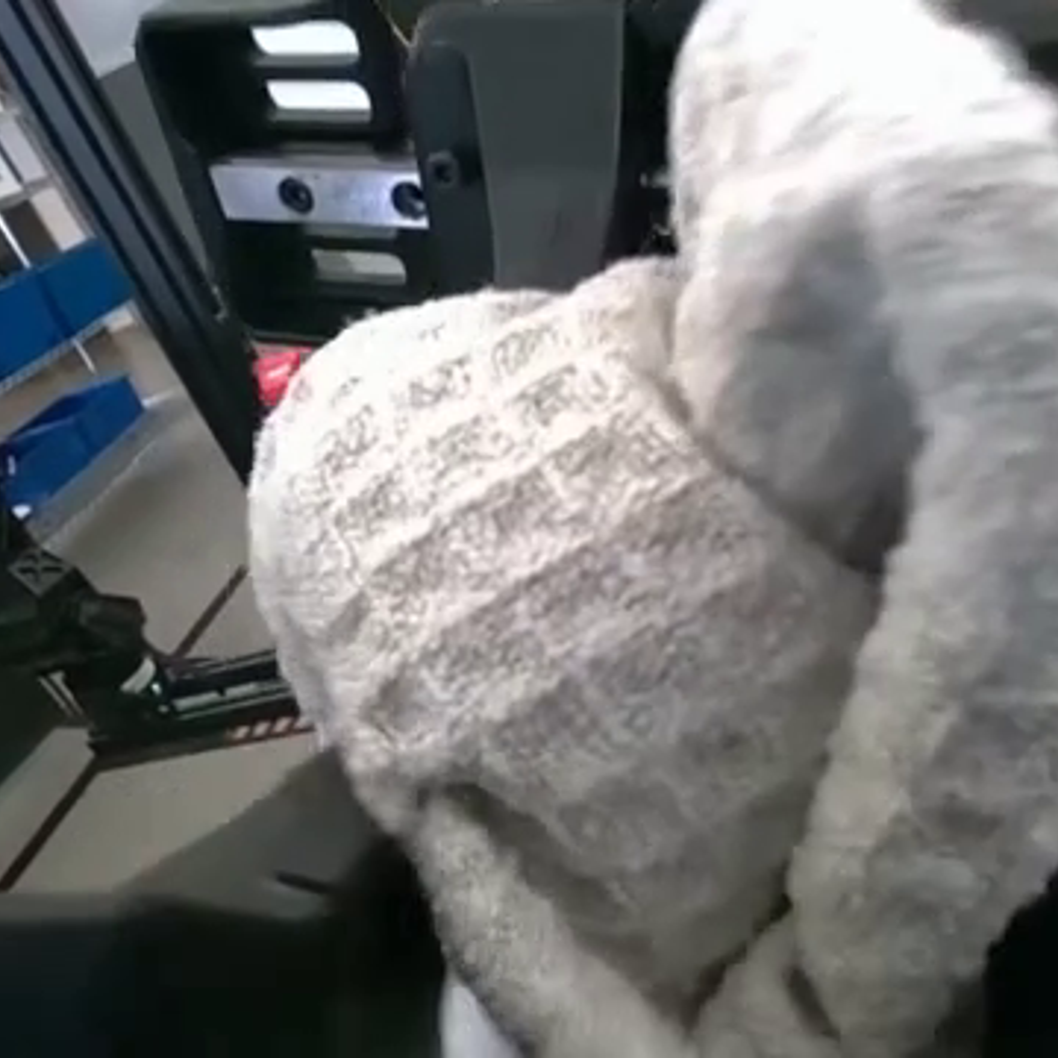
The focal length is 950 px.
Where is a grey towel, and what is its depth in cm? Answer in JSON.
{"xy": [706, 515], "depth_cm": 6.7}
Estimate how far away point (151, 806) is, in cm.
229.7
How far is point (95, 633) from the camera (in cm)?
73.4
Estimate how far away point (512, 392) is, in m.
0.074
